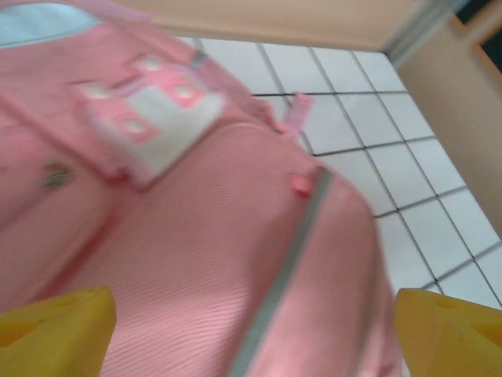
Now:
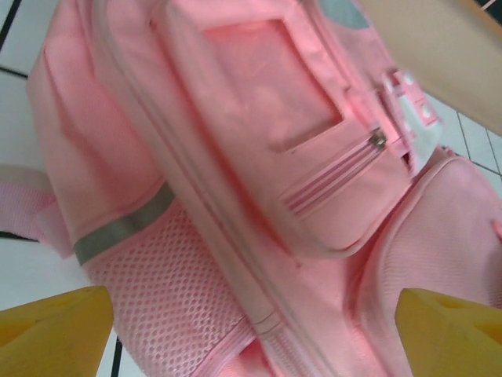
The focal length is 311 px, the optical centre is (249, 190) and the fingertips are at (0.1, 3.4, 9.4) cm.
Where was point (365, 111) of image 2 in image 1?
[36, 148]
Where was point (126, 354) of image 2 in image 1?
out of view
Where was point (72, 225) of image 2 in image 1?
out of view
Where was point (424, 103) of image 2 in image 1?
[179, 83]
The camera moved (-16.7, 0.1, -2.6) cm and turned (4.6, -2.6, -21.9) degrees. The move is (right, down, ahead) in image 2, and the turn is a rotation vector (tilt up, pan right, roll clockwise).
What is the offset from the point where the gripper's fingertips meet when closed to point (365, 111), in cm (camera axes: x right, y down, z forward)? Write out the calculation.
In image 1: (36, 148)
Lens distortion: small
Corrected for the turn = (36, 148) rotated by (-4.6, 2.6, 21.9) degrees = (84, 103)
Parallax in x = 84 - 365 = -281 px
Pixels from centre = 84 - 249 = -165 px
Depth = (focal length × move right - pixels from centre × move ahead) / parallax = (311 × (-16.7) - (-165) × (-2.6)) / (-281) = (-5193.7 - 429) / (-281) = -5622.7 / (-281) = 20.0 cm
Right of the camera = (x - centre x) × depth / focal length = (365 - 249) × 20.0 / 311 = 7.5 cm
Down from the camera = (y - centre y) × depth / focal length = (111 - 190) × 20.0 / 311 = -5.1 cm
Offset = (right, down, depth) - fingertips = (7.5, -5.1, 20.0) - (0.1, 3.4, 9.4) = (7.4, -8.5, 10.6) cm
Between the fingers? no
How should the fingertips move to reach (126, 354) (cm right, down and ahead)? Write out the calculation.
In image 1: out of view, so can't triangulate
Depth ≈ 17.7 cm
Right of the camera = (x - centre x) × depth / focal length = (126 - 249) × 17.7 / 311 = -7.0 cm
Down from the camera = (y - centre y) × depth / focal length = (354 - 190) × 17.7 / 311 = 9.3 cm
Offset = (right, down, depth) - fingertips = (-7.0, 9.3, 17.7) - (0.1, 3.4, 9.4) = (-7.1, 5.9, 8.3) cm
Between the fingers? no
